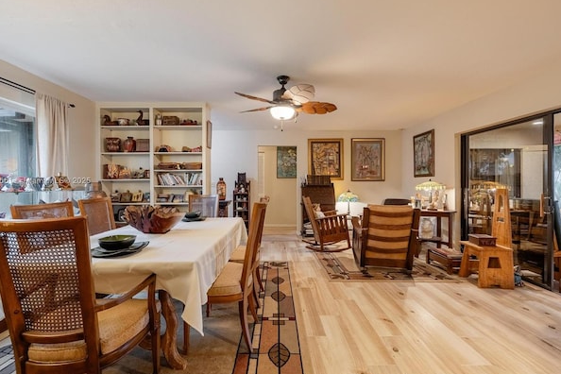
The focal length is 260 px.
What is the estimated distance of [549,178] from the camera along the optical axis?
298 cm

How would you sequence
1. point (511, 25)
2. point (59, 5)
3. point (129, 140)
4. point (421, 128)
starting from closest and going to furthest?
1. point (59, 5)
2. point (511, 25)
3. point (129, 140)
4. point (421, 128)

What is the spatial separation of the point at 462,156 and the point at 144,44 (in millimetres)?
4781

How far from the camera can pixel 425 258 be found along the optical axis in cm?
418

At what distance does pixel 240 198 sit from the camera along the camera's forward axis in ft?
18.2

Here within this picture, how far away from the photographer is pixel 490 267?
3.01 metres

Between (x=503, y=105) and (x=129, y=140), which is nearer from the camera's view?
(x=503, y=105)

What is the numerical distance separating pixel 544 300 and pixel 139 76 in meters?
4.90

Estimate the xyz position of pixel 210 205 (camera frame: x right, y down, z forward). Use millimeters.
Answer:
(-869, 223, 3176)

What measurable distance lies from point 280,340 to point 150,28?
2587mm

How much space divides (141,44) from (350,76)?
2157mm

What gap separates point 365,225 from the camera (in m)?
3.33

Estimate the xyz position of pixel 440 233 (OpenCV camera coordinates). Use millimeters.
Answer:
(2893, 841, 4832)

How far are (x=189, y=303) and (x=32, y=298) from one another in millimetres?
634

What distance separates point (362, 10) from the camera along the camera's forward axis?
1807 mm

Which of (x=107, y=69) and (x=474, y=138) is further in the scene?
(x=474, y=138)

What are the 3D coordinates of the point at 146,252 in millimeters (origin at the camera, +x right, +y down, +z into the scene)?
(-791, 386, 1518)

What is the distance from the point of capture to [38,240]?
98 cm

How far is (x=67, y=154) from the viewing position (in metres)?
3.30

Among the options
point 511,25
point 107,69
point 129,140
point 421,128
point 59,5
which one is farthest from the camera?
point 421,128

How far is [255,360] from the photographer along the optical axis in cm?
174

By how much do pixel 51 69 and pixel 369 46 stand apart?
330 cm

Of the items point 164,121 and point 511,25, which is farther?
point 164,121
